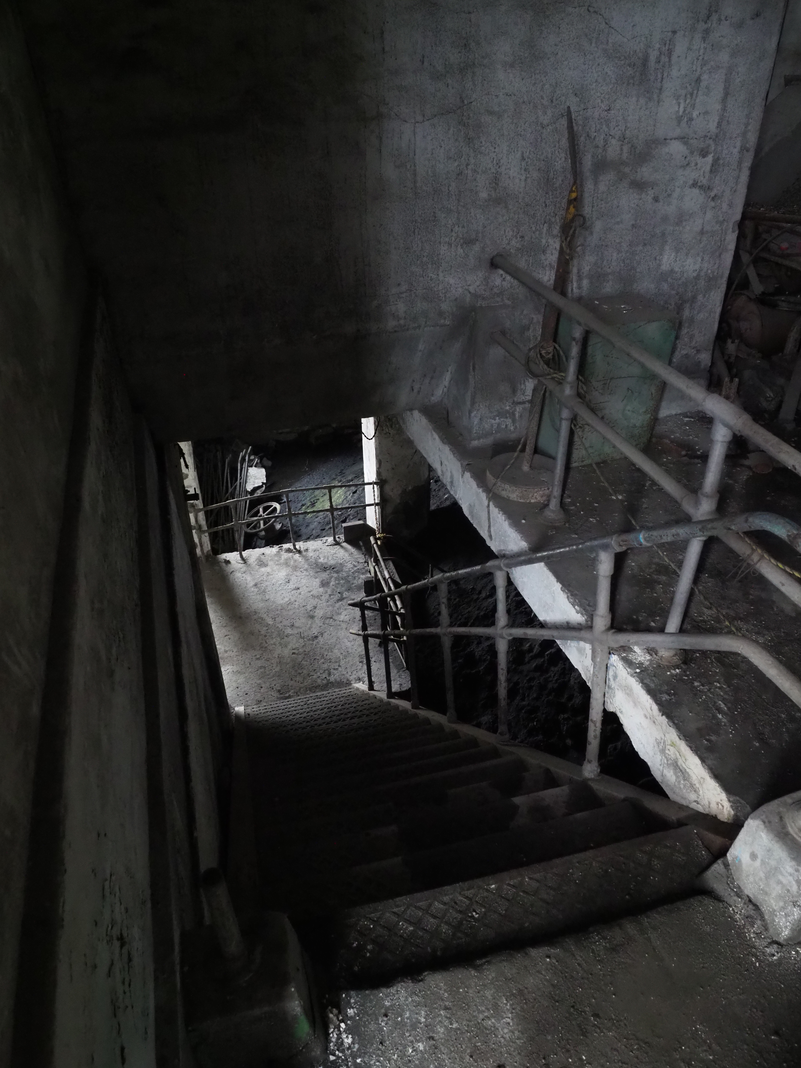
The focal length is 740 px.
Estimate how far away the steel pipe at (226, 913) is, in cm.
141.1
